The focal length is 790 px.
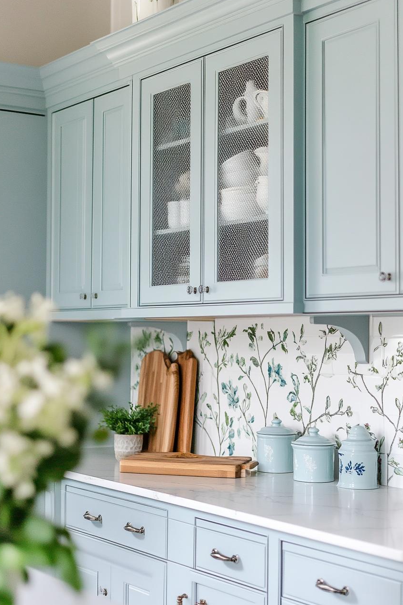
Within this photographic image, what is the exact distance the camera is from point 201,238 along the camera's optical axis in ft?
8.58

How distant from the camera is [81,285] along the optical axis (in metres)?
3.29

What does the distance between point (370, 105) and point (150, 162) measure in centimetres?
96

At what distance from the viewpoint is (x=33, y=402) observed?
78 cm

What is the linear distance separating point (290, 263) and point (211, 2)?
3.01 feet

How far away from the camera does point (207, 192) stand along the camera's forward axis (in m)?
2.60

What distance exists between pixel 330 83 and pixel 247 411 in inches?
50.1

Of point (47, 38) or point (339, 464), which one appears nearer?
point (339, 464)

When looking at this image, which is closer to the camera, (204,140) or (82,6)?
(204,140)

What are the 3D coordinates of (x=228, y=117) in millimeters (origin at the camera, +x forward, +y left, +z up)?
(2532, -88, 592)

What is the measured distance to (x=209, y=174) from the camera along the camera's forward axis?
2.59m

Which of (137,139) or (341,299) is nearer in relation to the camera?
(341,299)

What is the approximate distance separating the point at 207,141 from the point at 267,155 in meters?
0.29

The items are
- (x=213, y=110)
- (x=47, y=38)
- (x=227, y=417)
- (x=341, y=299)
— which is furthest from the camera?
(x=47, y=38)

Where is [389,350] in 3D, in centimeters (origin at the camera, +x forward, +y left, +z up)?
(242, -58, -15)

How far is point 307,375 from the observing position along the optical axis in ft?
8.91

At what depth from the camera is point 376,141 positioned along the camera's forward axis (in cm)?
211

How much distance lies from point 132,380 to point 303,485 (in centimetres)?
132

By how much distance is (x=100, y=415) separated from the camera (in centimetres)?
358

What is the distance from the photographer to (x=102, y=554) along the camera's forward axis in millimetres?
2638

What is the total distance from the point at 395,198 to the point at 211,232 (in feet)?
2.30

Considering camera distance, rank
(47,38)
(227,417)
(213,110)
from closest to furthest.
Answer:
(213,110) → (227,417) → (47,38)

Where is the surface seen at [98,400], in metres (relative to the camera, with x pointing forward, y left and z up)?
(0.87, 0.11, -0.11)
